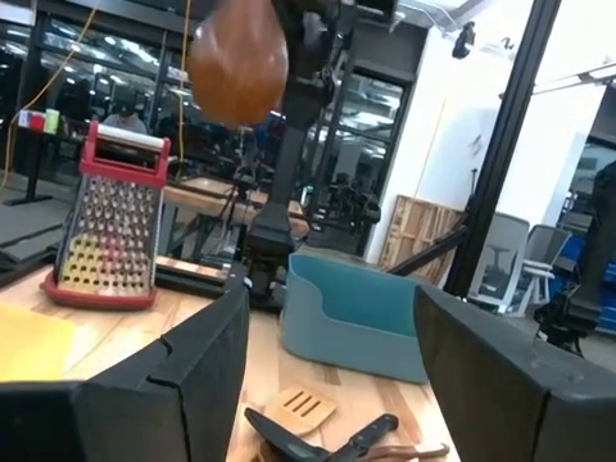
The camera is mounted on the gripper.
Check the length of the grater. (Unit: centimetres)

25.1 cm

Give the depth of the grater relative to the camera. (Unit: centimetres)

59.1 cm

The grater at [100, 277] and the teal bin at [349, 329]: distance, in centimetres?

36.1 cm

